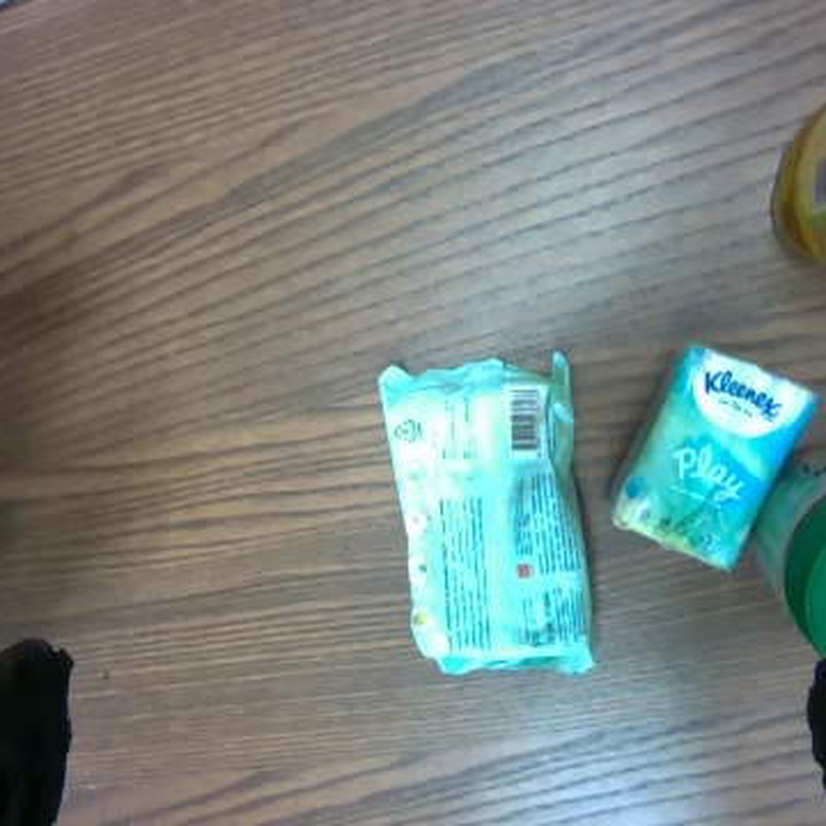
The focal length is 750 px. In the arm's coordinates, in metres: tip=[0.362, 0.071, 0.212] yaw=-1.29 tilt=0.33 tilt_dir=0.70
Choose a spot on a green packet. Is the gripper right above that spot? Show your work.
Green packet: pixel (480, 416)
Where the gripper would land: (530, 436)
Offset right in the picture ~ -0.020 m
Offset up in the picture ~ 0.007 m
Picture right, in the arm's axes = (cos(yaw), sin(yaw)) = (cos(-1.29), sin(-1.29)) = (0.277, -0.961)
Picture up, in the arm's axes = (-sin(yaw), cos(yaw)) = (0.961, 0.277)
Move = offset right * picture right + offset up * picture up = -0.020 * (0.277, -0.961) + 0.007 * (0.961, 0.277) = (0.001, 0.021) m
New position = tip + move = (0.362, 0.071) + (0.001, 0.021) = (0.363, 0.092) m
Length of the move = sqrt(0.001**2 + 0.021**2) = 0.021 m
Lined up (within 0.02 m)? 0.021 >= 0.02, so no
